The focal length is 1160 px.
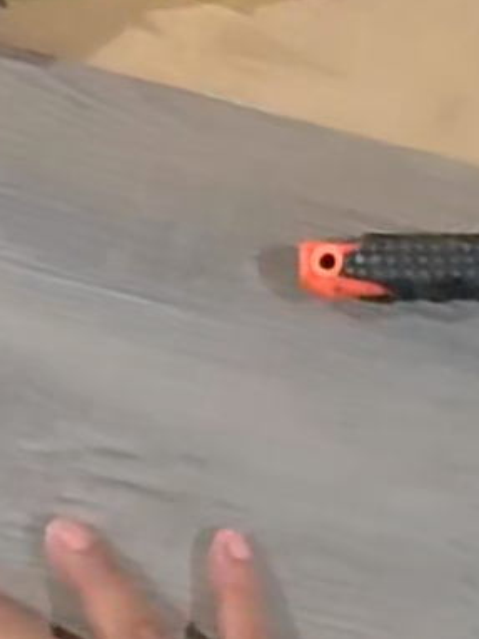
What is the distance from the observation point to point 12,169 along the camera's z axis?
1.413 ft

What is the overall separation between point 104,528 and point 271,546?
5.4 centimetres

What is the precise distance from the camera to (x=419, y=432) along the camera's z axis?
1.297 ft

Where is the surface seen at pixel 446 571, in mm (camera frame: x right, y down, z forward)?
(67, 81, 383)

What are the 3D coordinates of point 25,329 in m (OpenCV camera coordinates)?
(-0.074, 0.003, 0.408)

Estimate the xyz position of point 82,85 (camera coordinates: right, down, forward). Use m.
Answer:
(-0.060, -0.090, 0.441)

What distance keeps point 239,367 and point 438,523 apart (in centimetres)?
8.4

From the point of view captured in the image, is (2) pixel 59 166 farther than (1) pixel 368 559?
Yes

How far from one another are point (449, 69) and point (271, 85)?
70 mm

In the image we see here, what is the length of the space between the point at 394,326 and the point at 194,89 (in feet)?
0.393

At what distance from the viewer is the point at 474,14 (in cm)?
44.2

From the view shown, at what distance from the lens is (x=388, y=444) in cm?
39.5

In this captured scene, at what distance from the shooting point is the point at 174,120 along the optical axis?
439mm

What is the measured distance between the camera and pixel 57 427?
1.300ft

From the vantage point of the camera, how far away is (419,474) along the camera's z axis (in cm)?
39.0

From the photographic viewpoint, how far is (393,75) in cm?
44.1

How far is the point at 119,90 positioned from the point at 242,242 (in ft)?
0.257

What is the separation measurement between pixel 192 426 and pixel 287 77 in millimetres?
140

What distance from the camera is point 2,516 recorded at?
38.8cm
